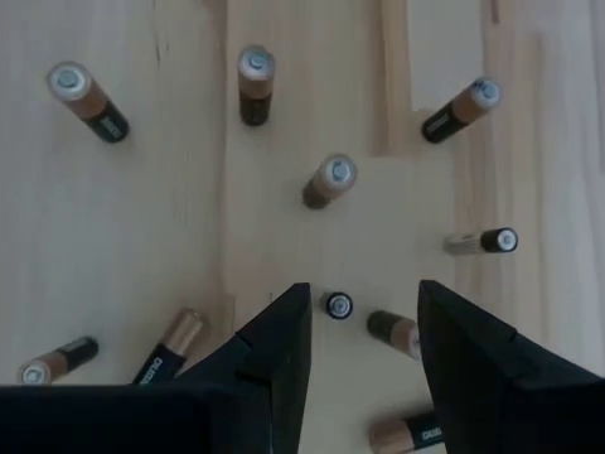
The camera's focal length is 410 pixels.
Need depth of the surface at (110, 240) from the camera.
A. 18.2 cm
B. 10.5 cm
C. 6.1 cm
A.
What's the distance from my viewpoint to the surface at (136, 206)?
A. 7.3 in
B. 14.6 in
A.
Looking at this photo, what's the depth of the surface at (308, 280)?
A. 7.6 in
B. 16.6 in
A.
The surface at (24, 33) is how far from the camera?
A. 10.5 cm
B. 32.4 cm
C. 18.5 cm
C.
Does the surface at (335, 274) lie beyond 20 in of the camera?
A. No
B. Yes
A.
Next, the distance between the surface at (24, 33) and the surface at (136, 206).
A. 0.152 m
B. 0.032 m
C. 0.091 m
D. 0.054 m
C.
